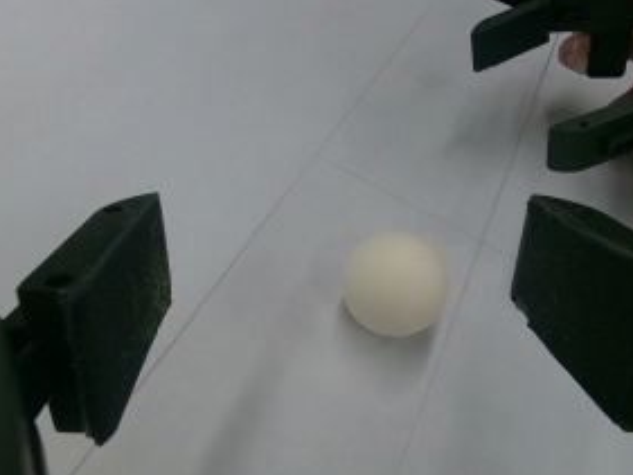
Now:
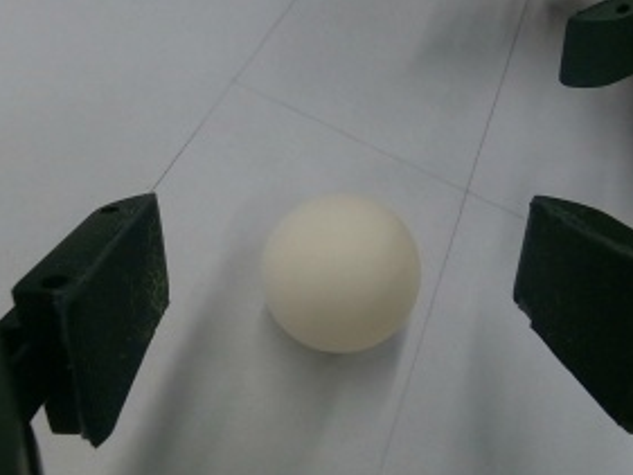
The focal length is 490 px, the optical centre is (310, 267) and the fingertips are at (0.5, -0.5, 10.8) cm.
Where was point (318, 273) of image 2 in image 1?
[384, 277]
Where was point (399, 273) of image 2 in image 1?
[436, 282]
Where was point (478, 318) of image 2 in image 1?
[488, 330]
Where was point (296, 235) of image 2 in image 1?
[367, 253]
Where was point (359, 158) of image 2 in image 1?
[404, 214]
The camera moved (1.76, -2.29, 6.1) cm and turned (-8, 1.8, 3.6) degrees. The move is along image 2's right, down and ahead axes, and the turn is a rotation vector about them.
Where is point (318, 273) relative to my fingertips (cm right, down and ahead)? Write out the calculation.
In image 1: (384, 277)
Lens distortion: small
With the camera's turn undone = (384, 277) rotated by (8, -1.8, -3.6) degrees = (367, 204)
Disparity in y = 204 - 273 = -69 px
Pixels from centre = 204 - 267 = -63 px
Depth = (focal length * move down - pixels from centre * move ahead) / disparity = (490 * (-2.29) - (-63) * 6.1) / (-69) = (-1122.1 - (-384.3)) / (-69) = -737.8 / (-69) = 10.7 cm
Right of the camera = (x - centre x) * depth / focal length = (318 - 310) * 10.7 / 490 = 0.2 cm
Down from the camera = (y - centre y) * depth / focal length = (273 - 267) * 10.7 / 490 = 0.1 cm
Offset = (right, down, depth) - fingertips = (0.2, 0.1, 10.7) - (0.5, -0.5, 10.8) = (-0.3, 0.6, -0.1) cm
Would the fingertips close on that exact spot? yes
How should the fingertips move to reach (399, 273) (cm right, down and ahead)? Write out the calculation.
In image 1: (436, 282)
Lens distortion: small
With the camera's turn undone = (436, 282) rotated by (8, -1.8, -3.6) degrees = (419, 206)
Disparity in y = 206 - 273 = -67 px
Pixels from centre = 206 - 267 = -61 px
Depth = (focal length * move down - pixels from centre * move ahead) / disparity = (490 * (-2.29) - (-61) * 6.1) / (-67) = (-1122.1 - (-372.1)) / (-67) = -750 / (-67) = 11.2 cm
Right of the camera = (x - centre x) * depth / focal length = (399 - 310) * 11.2 / 490 = 2.0 cm
Down from the camera = (y - centre y) * depth / focal length = (273 - 267) * 11.2 / 490 = 0.1 cm
Offset = (right, down, depth) - fingertips = (2.0, 0.1, 11.2) - (0.5, -0.5, 10.8) = (1.5, 0.6, 0.4) cm
Would the fingertips close on that exact spot? yes
